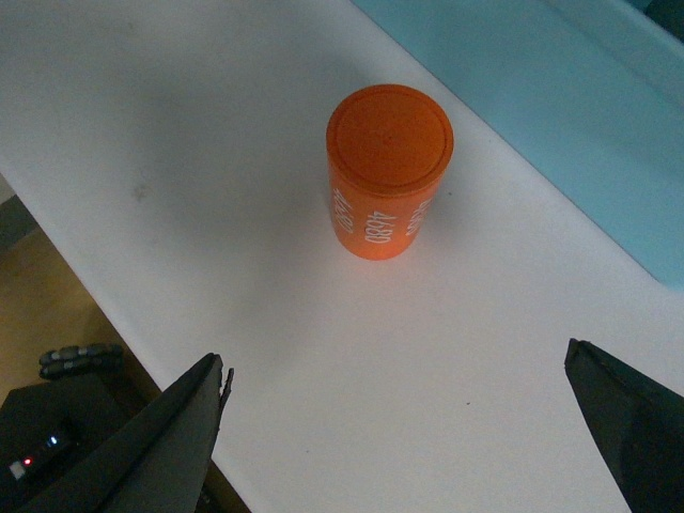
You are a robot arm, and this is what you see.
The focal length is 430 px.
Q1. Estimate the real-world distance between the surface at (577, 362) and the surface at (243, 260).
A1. Between the surface at (577, 362) and the surface at (243, 260), the distance is 171 millimetres.

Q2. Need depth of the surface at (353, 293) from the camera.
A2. The surface at (353, 293) sits 224 millimetres from the camera.

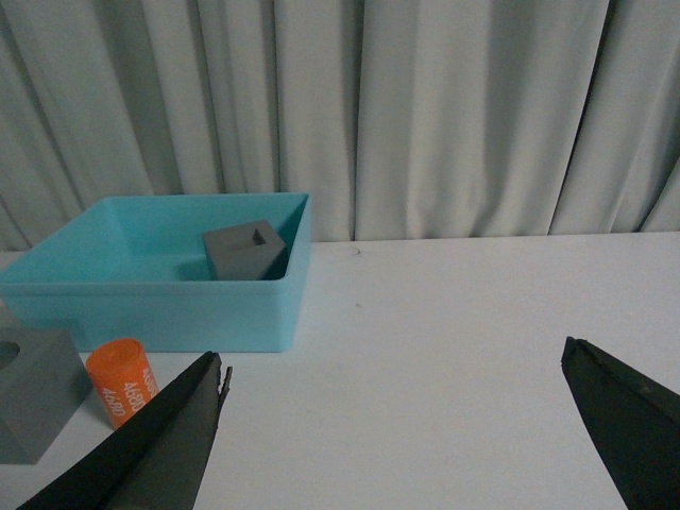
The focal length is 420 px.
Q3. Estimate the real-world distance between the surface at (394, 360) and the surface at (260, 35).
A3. Between the surface at (394, 360) and the surface at (260, 35), the distance is 439 millimetres.

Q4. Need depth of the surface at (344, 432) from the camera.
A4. The surface at (344, 432) sits 391 millimetres from the camera.

